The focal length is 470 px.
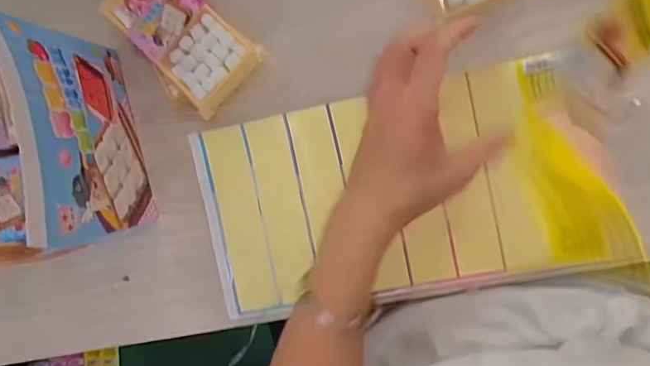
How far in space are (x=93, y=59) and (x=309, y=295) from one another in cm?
28.3

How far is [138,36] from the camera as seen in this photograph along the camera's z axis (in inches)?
16.49

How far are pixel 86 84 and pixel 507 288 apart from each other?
385 mm

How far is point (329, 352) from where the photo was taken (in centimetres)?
30.6

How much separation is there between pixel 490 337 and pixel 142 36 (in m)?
0.381

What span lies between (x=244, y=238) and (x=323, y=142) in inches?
4.51

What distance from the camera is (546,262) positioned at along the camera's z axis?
0.385m

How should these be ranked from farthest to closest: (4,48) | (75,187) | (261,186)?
(261,186) > (75,187) > (4,48)

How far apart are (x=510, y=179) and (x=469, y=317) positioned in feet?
0.393

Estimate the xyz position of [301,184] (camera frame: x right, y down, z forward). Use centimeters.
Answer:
(-2.0, 0.1, 41.8)

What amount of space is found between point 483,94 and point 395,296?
18.3cm

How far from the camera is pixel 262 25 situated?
1.306 feet

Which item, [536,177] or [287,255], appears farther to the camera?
[287,255]

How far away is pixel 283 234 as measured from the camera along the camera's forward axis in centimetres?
42.3

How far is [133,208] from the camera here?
1.378ft

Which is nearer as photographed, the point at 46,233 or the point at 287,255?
the point at 46,233

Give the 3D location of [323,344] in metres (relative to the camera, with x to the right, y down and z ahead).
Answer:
(0.000, 0.104, 0.306)

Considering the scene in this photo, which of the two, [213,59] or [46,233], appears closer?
[46,233]

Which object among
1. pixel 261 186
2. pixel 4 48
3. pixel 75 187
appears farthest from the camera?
pixel 261 186

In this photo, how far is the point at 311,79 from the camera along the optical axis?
40.1cm

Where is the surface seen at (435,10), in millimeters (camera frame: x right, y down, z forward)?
(93, -145, 381)

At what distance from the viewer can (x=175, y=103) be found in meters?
0.434

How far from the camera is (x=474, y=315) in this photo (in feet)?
1.186
